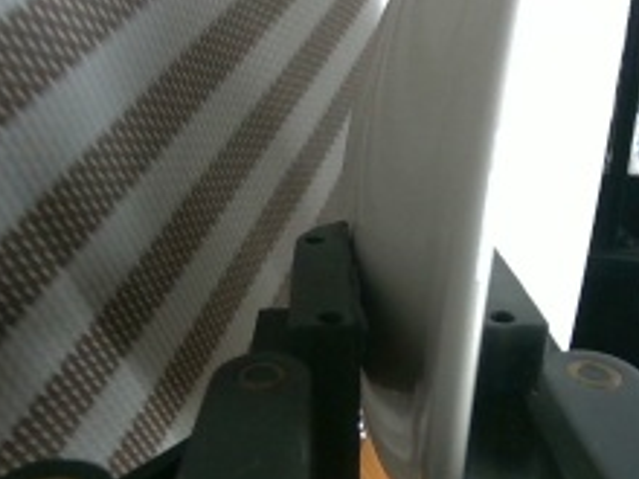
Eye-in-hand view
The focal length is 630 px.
Compute the depth of the spot at (230,53) in camera coordinates. (in inches)
5.3
what is distance between the spot at (410,288) and the spot at (126,68)
(in inches)
2.4
Tell which is farther away: the spot at (76,132) or the spot at (588,111).
spot at (588,111)
For this image, is the camera closer to the spot at (91,65) or not, when compared with the spot at (230,378)? Yes or no?
No
Tell me the distance between the camera and the spot at (410,288). (in inches)
3.2
How much is the distance from the spot at (230,378) to the spot at (588,111) in inches?
6.7
What's the camera's distance to the spot at (126,68) in inches?
4.1
